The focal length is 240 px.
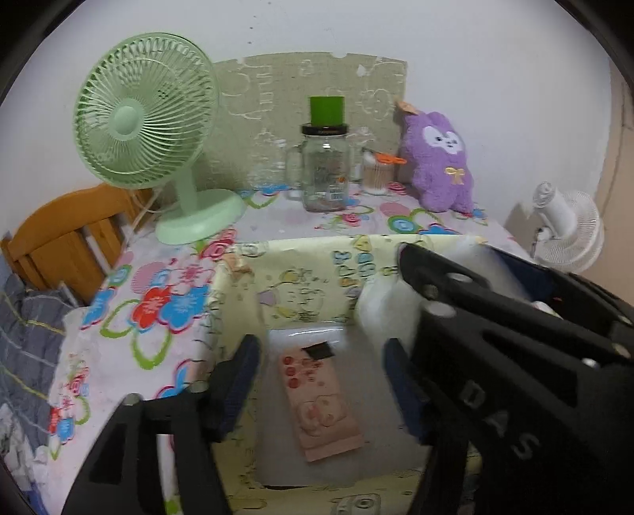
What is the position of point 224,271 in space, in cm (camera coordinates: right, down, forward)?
(-5.7, -0.4, 13.9)

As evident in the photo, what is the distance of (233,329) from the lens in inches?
5.26

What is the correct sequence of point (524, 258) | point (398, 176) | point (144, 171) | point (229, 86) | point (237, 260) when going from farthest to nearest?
point (398, 176) > point (229, 86) > point (524, 258) > point (144, 171) > point (237, 260)

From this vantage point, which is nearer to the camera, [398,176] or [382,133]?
[382,133]

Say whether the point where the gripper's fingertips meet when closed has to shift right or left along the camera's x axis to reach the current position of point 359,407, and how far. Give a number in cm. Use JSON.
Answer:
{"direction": "right", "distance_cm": 2.9}

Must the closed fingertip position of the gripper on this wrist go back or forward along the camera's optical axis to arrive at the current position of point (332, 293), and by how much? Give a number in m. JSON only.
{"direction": "forward", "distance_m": 0.051}

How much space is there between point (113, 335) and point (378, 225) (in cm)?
39.9

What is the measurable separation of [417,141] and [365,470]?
483 millimetres

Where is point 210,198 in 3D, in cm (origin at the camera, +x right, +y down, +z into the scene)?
(-20.3, -14.7, 40.7)

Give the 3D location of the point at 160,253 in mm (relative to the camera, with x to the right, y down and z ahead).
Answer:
(-251, -38, 326)

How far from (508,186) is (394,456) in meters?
0.766

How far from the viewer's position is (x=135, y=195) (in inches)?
15.58

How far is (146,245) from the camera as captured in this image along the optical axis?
13.57 inches

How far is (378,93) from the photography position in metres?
0.375

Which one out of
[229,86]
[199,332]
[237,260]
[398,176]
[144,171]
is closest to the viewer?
[199,332]

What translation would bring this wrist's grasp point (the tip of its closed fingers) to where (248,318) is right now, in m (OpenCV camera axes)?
(-0.049, -0.006, 0.031)

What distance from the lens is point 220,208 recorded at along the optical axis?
1.233 ft

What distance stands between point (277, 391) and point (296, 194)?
0.375 m

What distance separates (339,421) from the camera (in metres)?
0.145

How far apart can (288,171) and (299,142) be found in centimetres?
6.7

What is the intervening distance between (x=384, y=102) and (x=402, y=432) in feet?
1.743

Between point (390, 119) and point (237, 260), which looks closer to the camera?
point (237, 260)

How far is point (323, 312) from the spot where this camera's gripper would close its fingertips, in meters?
0.064

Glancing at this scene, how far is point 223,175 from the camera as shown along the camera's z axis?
456 mm

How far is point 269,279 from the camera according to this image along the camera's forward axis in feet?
0.559

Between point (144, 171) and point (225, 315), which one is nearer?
point (225, 315)

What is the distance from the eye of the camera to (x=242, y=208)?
0.405 metres
